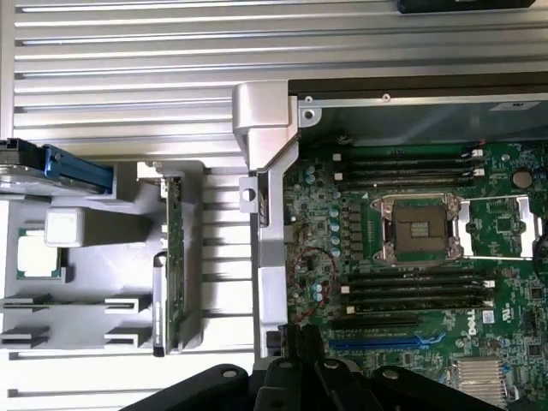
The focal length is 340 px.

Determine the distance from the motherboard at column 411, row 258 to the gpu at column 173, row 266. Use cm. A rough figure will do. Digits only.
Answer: 24
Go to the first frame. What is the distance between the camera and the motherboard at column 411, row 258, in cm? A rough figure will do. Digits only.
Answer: 35
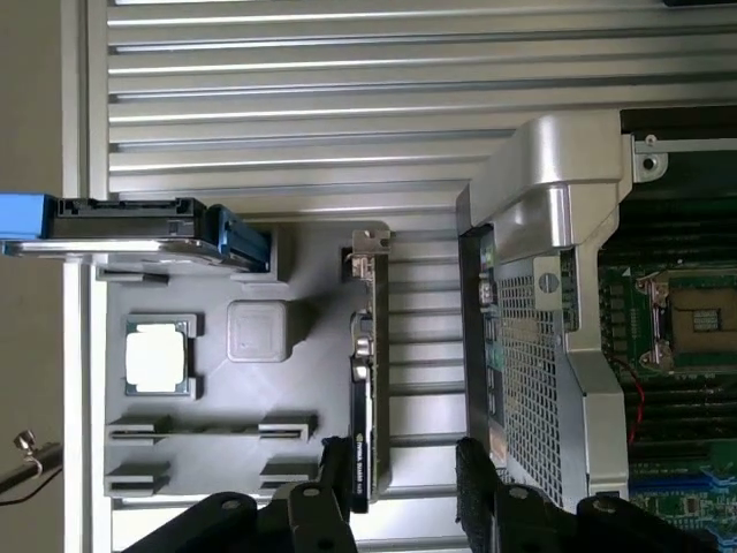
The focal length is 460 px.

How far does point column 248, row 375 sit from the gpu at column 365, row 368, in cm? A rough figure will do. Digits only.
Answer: 12
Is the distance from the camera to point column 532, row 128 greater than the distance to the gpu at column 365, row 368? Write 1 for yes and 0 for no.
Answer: 0
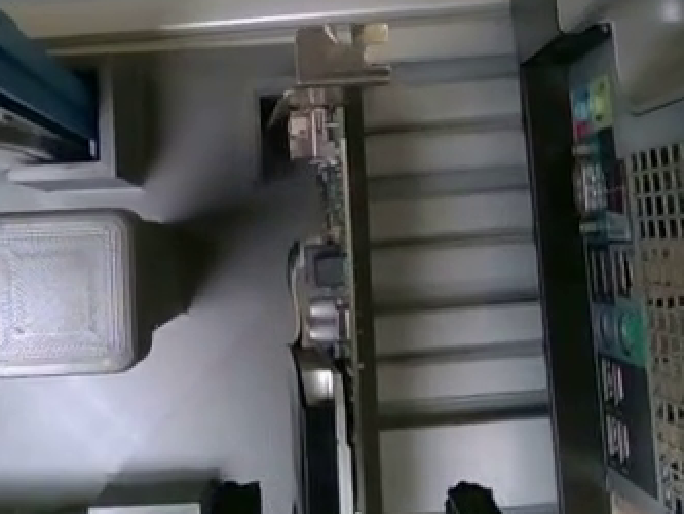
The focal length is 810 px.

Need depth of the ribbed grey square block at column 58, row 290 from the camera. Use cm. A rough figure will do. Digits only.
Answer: 14
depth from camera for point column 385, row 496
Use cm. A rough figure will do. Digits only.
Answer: 29
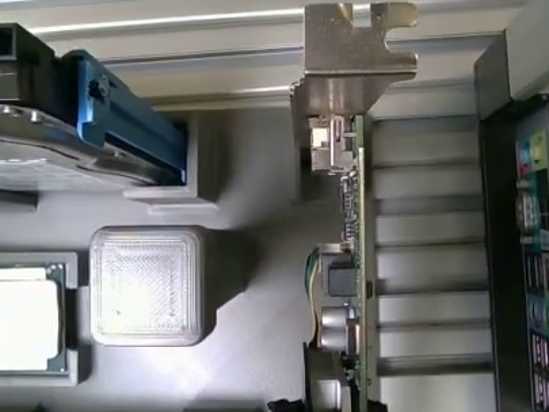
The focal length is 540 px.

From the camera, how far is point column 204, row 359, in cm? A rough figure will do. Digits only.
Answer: 27
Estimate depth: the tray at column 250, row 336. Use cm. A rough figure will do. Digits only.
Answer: 27
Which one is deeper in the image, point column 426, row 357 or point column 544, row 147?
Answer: point column 426, row 357
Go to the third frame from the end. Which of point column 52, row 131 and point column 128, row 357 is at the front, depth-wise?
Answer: point column 128, row 357
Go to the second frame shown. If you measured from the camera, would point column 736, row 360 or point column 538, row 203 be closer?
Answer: point column 538, row 203
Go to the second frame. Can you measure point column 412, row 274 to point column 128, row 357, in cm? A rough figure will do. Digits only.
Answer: 22
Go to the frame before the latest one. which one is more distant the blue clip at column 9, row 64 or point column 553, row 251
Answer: point column 553, row 251
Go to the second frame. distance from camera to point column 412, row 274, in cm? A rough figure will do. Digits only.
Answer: 36
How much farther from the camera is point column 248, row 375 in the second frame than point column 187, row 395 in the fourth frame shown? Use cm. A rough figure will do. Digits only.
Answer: 8
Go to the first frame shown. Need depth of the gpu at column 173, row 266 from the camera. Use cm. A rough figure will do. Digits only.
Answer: 31
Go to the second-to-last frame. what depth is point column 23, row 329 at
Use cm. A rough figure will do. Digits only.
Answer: 14
